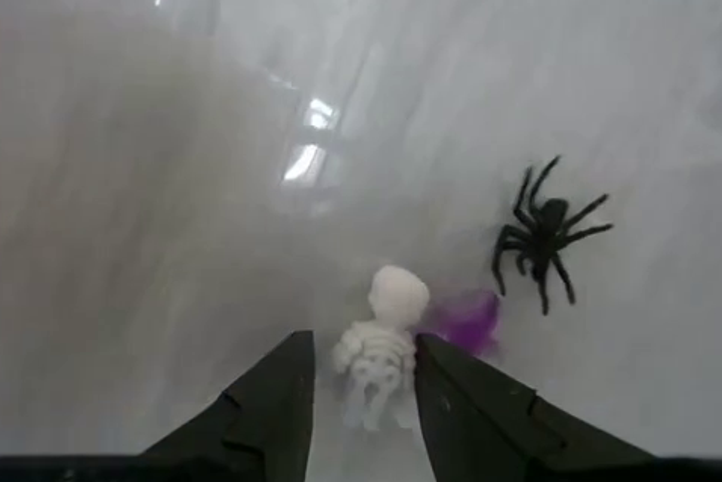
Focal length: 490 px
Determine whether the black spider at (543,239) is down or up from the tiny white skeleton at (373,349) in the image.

up

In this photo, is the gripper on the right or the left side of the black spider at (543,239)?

left

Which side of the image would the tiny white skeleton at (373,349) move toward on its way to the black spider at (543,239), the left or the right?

right

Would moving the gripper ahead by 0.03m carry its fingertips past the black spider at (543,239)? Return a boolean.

true

